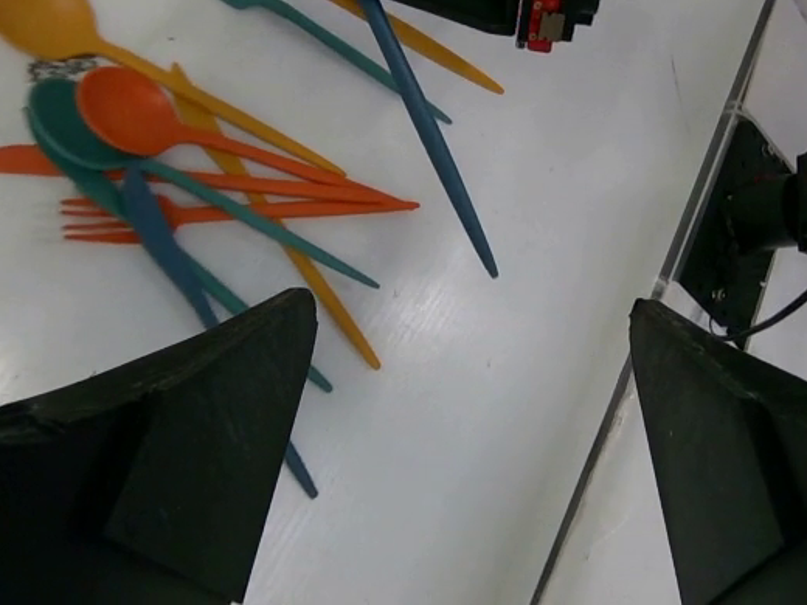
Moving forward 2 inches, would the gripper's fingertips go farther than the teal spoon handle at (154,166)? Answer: no
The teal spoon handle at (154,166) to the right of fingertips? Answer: no
